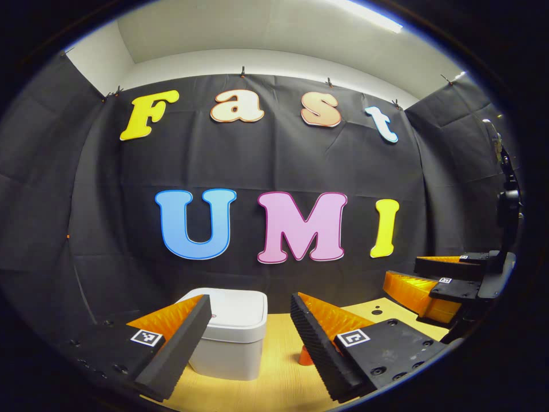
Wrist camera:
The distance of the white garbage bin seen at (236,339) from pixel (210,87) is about 108.3 cm.
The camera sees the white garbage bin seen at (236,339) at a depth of 24.1 cm.
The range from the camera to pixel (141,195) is 60.8 cm.
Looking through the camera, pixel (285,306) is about 69.3 cm away.
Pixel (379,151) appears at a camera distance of 75.2 cm.
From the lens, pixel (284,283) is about 69.1 cm away.
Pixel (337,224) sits 70.7 cm from the camera.
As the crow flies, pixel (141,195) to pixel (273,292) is 72.5 cm.
